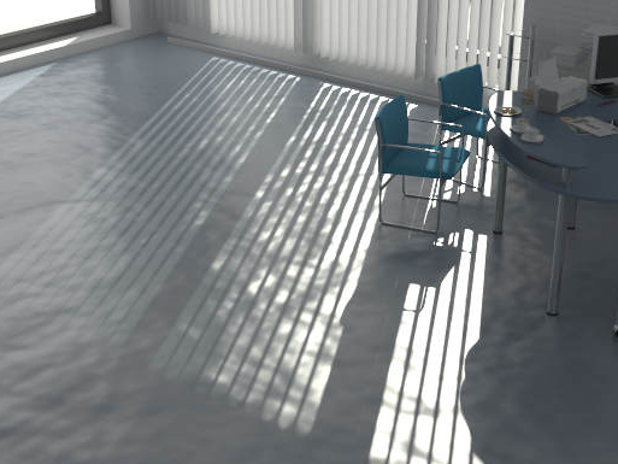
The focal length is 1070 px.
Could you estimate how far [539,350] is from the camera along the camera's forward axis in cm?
539

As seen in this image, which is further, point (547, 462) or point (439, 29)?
point (439, 29)

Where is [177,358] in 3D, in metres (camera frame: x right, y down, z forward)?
(-0.64, 0.62, 5.37)

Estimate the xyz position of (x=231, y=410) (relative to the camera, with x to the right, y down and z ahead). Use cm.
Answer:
(-35, 82, 496)

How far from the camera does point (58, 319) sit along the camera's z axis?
5.73m

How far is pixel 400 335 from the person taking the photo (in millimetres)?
5543

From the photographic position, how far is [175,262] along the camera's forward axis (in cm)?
633

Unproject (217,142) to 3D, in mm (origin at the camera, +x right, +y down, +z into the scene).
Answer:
(-678, -668, 8116)

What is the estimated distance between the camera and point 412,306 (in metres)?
5.82

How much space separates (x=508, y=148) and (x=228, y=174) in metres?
2.36

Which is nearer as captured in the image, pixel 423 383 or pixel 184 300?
pixel 423 383

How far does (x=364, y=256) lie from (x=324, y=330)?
2.97 ft

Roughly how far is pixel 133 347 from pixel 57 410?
59 cm

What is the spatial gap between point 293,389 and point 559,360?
135 cm

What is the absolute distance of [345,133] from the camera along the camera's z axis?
8319mm

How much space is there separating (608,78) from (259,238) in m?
2.45

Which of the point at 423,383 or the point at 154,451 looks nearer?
the point at 154,451

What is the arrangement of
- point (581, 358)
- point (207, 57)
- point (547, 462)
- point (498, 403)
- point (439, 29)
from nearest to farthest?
point (547, 462) → point (498, 403) → point (581, 358) → point (439, 29) → point (207, 57)

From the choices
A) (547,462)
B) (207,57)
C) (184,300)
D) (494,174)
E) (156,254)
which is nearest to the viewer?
(547,462)

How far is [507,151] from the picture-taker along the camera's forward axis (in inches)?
230

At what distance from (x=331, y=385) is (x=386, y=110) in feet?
7.24

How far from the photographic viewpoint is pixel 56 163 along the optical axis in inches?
305

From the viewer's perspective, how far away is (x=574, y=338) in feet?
18.0
